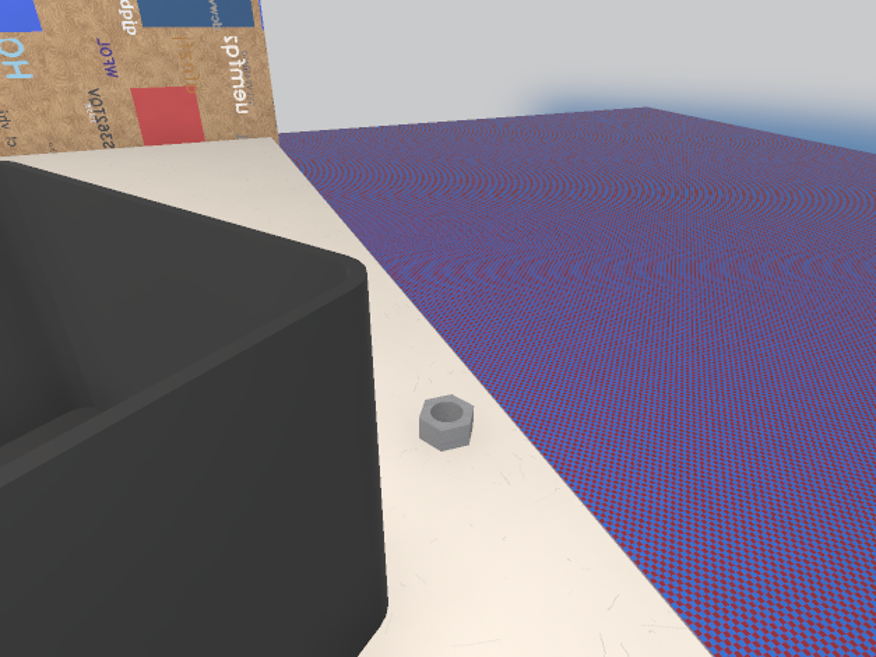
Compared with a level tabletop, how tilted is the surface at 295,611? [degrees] 90
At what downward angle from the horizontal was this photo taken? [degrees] 30
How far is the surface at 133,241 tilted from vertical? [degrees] 0
